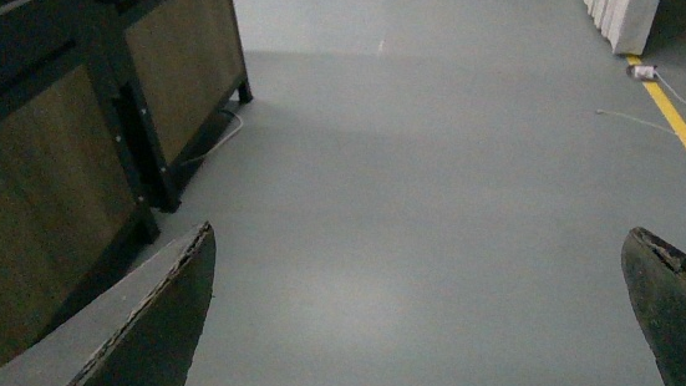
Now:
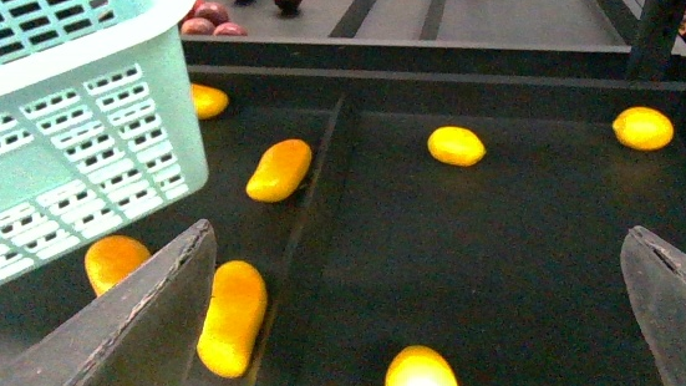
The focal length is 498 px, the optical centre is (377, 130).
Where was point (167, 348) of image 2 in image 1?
on the gripper
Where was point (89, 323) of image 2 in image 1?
on the gripper
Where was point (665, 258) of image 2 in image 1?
on the gripper
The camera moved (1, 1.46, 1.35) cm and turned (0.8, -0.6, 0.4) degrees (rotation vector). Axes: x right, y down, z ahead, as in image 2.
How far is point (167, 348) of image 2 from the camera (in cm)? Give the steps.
Same point in image 1: it moves with the camera, so can't triangulate
Depth: about 8.1 cm
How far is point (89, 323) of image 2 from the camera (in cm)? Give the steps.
Same point in image 1: it moves with the camera, so can't triangulate
Depth: about 7.0 cm
